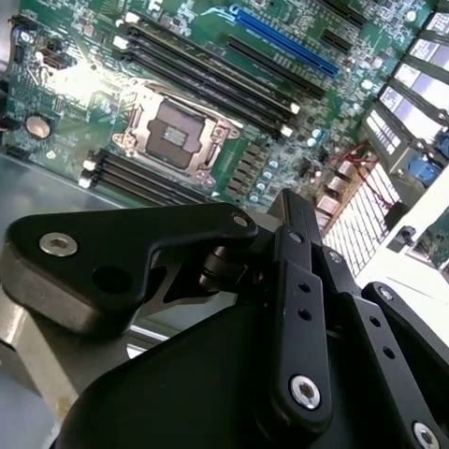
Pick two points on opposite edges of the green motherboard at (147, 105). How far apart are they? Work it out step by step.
Actual size ≈ 32.1 cm
Opposite edges: (7, 105), (369, 105)
Apparent size = 369 − 7 = 362 px
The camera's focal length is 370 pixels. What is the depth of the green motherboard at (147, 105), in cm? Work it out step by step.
Distance from the camera = focal length × actual size ÷ apparent size = 370 × 32.1 ÷ 362 = 32.8 cm
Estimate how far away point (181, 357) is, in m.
0.07
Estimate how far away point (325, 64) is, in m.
0.30
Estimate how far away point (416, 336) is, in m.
0.10
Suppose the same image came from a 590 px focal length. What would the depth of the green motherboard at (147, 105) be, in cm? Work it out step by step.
Distance from the camera = focal length × actual size ÷ apparent size = 590 × 32.1 ÷ 362 = 52.3 cm
